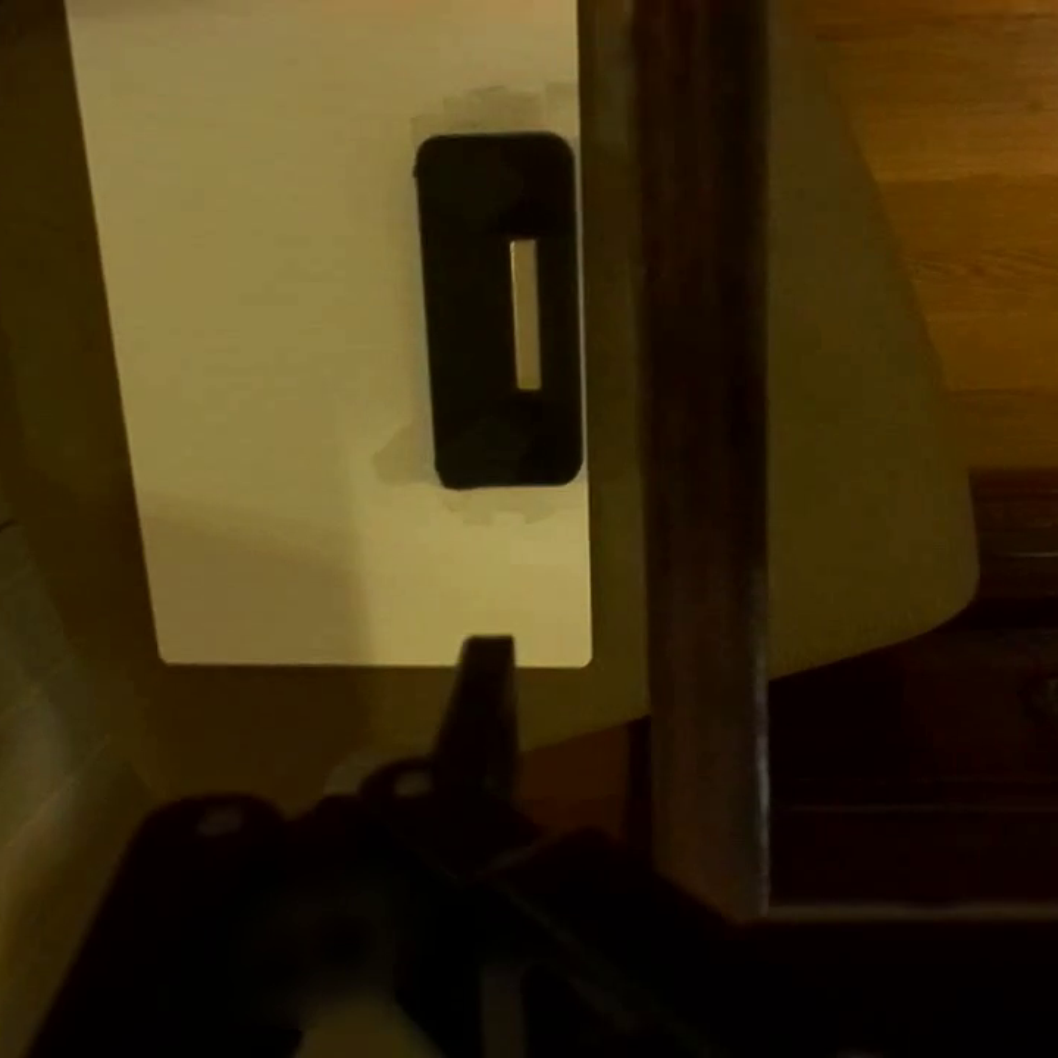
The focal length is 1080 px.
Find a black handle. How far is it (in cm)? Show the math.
Location: (495, 181)
Edge pixels: (493, 134), (506, 485)
Size in pixels = √((506 - 493)² + (485 - 134)²) = 351 px
Real size ≈ 13.3 cm
Depth = focal length · real size / size in pixels = 1080 · 13.3 / 351 = 40.9 cm
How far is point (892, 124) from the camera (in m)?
0.846
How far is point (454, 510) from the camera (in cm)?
46.1
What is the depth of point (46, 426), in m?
0.474
